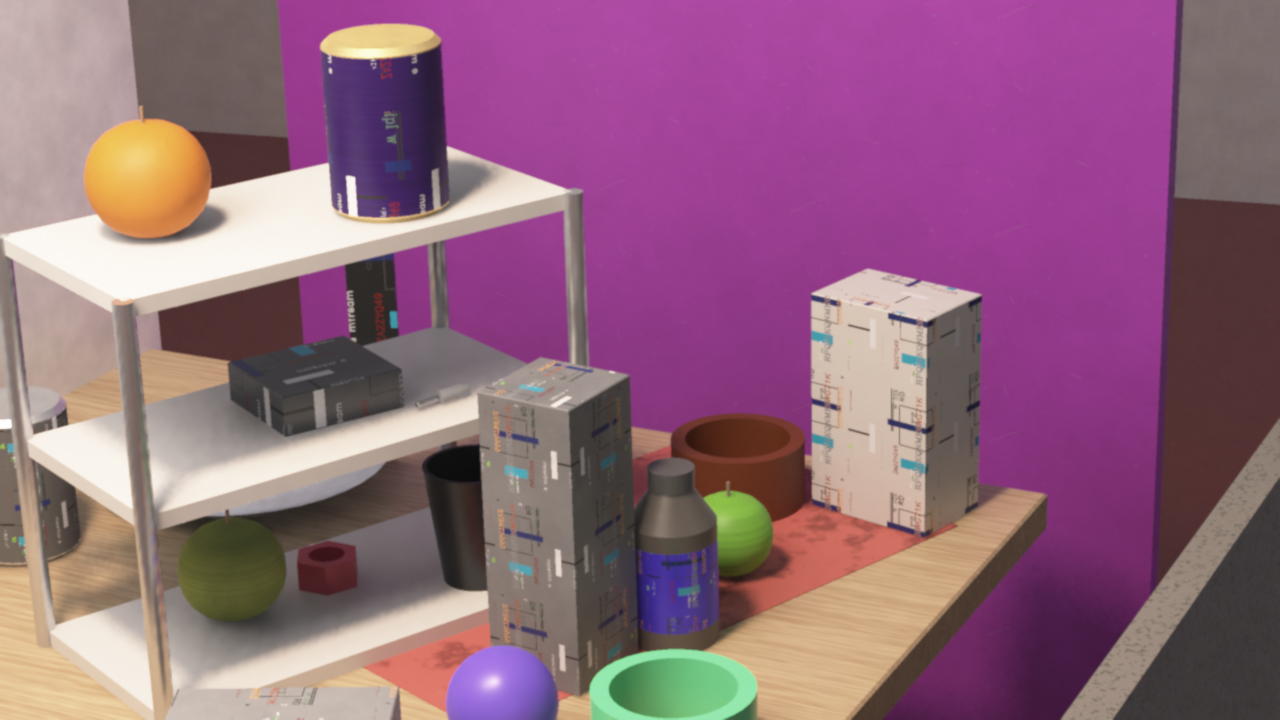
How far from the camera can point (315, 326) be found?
2.48 metres

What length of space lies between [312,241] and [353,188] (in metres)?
0.05

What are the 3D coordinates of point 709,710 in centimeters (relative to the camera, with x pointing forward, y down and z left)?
(157.1, 21.0, -4.2)

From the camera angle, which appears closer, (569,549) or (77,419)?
(569,549)

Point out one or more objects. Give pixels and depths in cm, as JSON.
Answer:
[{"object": "nut", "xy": [327, 568], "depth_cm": 173.9}]

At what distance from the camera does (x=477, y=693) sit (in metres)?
1.52

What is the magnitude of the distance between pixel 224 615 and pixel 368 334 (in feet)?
1.30

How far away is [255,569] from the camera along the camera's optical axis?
168.3cm

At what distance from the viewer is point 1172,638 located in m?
1.20

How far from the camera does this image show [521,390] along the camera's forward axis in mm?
1591

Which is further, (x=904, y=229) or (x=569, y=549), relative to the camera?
(x=904, y=229)

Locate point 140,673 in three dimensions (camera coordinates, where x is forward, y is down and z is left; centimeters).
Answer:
(164.7, 19.6, 31.3)

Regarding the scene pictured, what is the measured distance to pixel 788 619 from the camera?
1719 mm

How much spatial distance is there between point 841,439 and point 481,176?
13.15 inches

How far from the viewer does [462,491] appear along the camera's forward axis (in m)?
1.71

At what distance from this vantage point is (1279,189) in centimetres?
508.0

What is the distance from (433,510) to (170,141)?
1.034 feet
